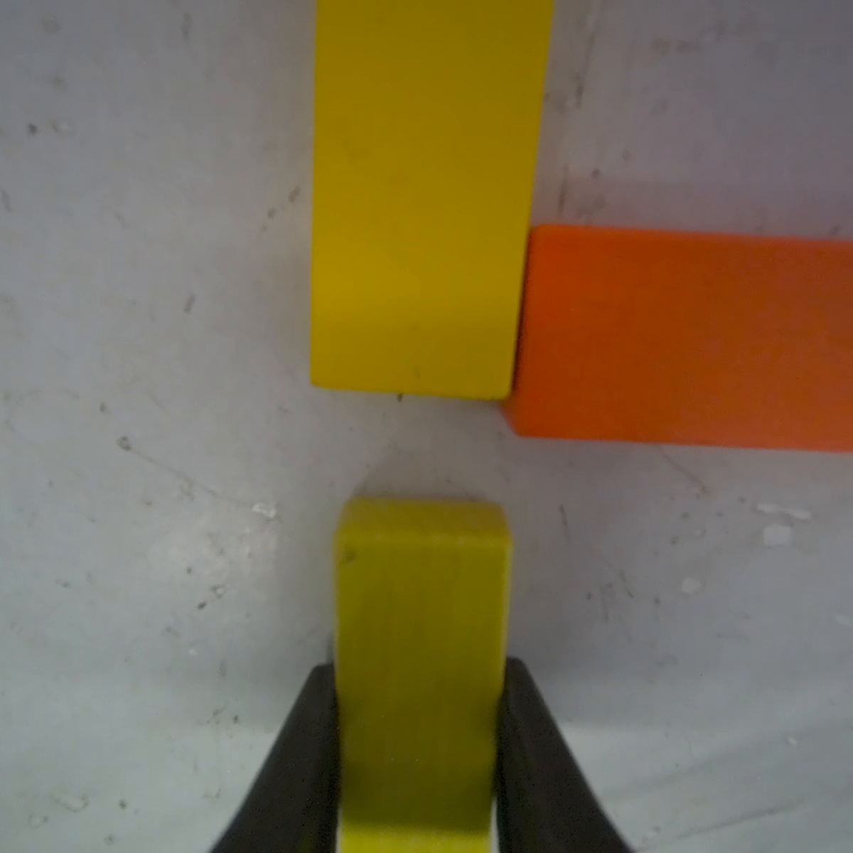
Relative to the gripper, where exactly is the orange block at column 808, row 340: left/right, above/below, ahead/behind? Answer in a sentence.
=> In gripper coordinates, the offset from the fingertips to the orange block at column 808, row 340 is 5.7 centimeters right, 6.6 centimeters up and 0.5 centimeters forward.
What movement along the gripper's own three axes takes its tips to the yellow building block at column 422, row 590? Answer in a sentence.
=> The hand-frame displacement from the fingertips to the yellow building block at column 422, row 590 is 0.1 centimeters right, 3.0 centimeters up and 0.5 centimeters back.
